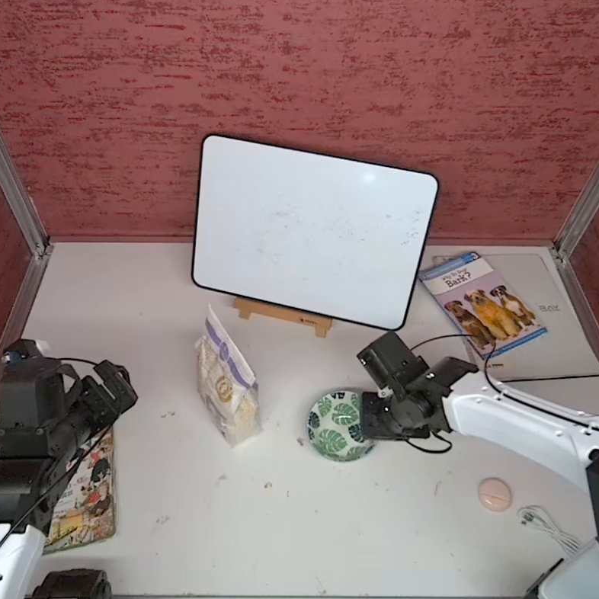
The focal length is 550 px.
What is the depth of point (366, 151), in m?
1.08
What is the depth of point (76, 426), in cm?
62.4
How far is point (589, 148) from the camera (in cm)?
108.9
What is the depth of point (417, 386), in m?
0.65
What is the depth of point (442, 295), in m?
1.11
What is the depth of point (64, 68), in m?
0.96
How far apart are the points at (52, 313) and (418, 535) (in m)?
0.79
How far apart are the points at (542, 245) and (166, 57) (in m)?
0.90
